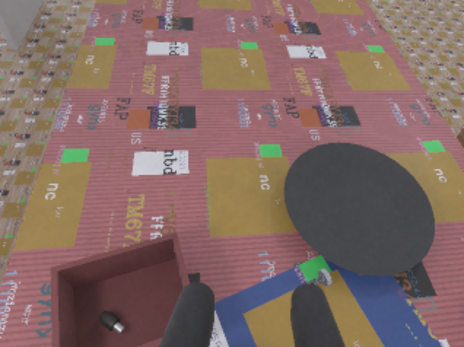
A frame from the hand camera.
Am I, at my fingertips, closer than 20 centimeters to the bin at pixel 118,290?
no

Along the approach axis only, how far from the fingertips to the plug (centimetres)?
27.9

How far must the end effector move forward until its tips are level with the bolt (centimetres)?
35.4

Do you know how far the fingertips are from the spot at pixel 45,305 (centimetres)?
44.6

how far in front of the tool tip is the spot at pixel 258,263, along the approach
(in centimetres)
37.6

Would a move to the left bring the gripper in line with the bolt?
no

